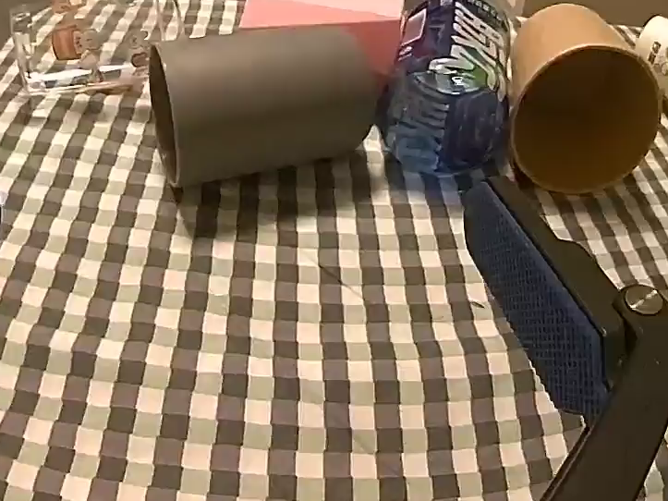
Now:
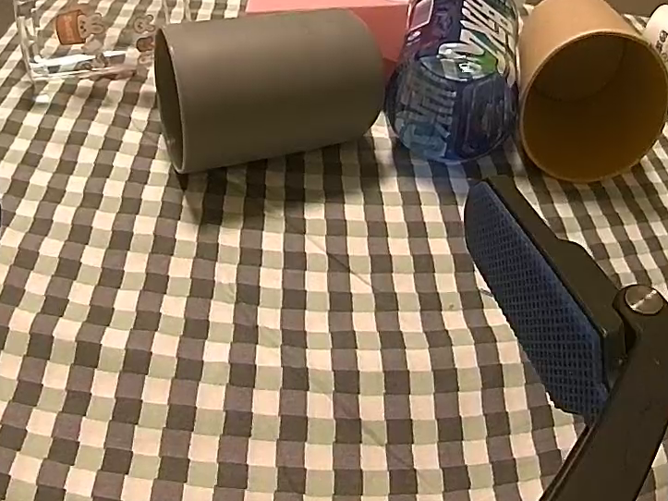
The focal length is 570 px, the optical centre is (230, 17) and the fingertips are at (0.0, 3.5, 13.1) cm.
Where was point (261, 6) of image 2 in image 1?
[255, 21]
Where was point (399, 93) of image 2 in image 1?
[391, 107]
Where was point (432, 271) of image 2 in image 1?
[423, 283]
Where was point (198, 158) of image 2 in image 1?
[192, 172]
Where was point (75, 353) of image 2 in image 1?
[71, 363]
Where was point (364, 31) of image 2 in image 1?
[356, 47]
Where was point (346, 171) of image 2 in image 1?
[338, 184]
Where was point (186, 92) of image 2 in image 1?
[179, 108]
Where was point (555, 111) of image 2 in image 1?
[546, 124]
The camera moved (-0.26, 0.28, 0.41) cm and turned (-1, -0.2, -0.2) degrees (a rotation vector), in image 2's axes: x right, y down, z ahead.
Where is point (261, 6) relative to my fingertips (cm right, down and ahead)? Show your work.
Match in image 1: (255, 21)
Lens distortion: small
With the camera's turn undone = (255, 21) rotated by (1, 0.2, 0.2) degrees = (257, 11)
Shift in y = 11 - 6 = 5 px, too small to triangulate
Depth: about 33.6 cm
Right of the camera = (x - centre x) * depth / focal length = (261 - 230) * 33.6 / 570 = 1.8 cm
Down from the camera = (y - centre y) * depth / focal length = (6 - 17) * 33.6 / 570 = -0.6 cm
Offset = (right, down, depth) - fingertips = (1.8, -0.6, 33.6) - (0.0, 3.5, 13.1) = (1.8, -4.1, 20.5) cm
Would closing now pinch that exact spot? no
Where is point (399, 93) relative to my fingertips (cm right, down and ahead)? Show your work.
Match in image 1: (391, 107)
Lens distortion: small
With the camera's turn undone = (391, 107) rotated by (1, 0.2, 0.2) degrees = (392, 97)
Shift in x = 392 - 399 = -7 px, too small to triangulate
Depth: about 26.8 cm
Right of the camera: about 8.2 cm
Down from the camera: about 3.7 cm
Offset = (right, down, depth) - fingertips = (8.2, 3.7, 26.8) - (0.0, 3.5, 13.1) = (8.2, 0.2, 13.7) cm
Would closing now pinch that exact spot? no
